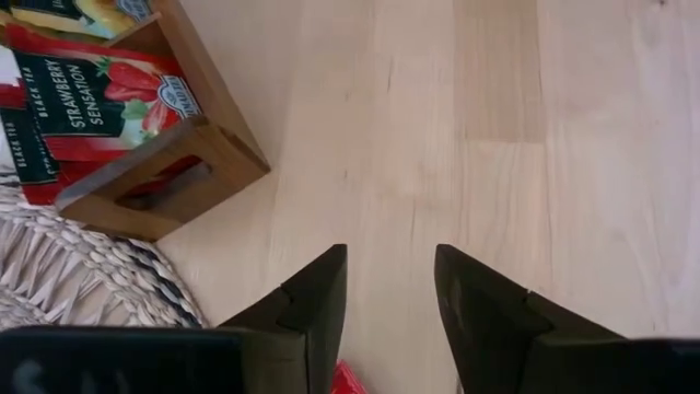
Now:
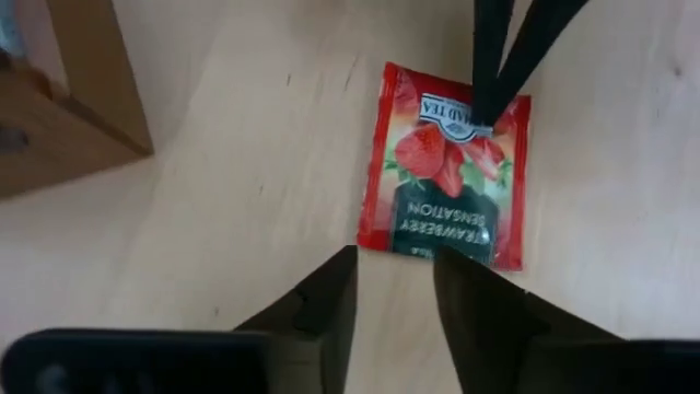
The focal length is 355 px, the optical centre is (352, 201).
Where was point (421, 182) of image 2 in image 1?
moved
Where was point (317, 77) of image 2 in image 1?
[367, 91]
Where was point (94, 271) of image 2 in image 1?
[252, 253]
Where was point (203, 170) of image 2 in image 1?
[305, 173]
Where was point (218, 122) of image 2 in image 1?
[307, 139]
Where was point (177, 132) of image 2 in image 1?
[283, 153]
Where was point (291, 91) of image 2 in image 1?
[351, 106]
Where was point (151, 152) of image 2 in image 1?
[270, 169]
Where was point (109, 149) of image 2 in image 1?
[249, 169]
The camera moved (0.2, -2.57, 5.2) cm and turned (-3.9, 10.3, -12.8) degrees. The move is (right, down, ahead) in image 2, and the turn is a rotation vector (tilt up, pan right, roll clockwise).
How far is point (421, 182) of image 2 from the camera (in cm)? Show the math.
Same point in image 1: it moved, so can't triangulate
Depth ≈ 13.9 cm
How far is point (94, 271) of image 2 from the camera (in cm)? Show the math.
Same point in image 1: (252, 253)
Lens distortion: small
Corrected for the turn = (252, 253) rotated by (3.9, -10.3, 12.8) degrees = (173, 199)
Parallax in x = 173 - 94 = 79 px
Pixels from centre = 173 - 352 = -179 px
Depth = (focal length × move right - pixels from centre × move ahead) / parallax = (355 × 0.2 - (-179) × 5.2) / 79 = (71 - (-930.8)) / 79 = 1001.8 / 79 = 12.7 cm
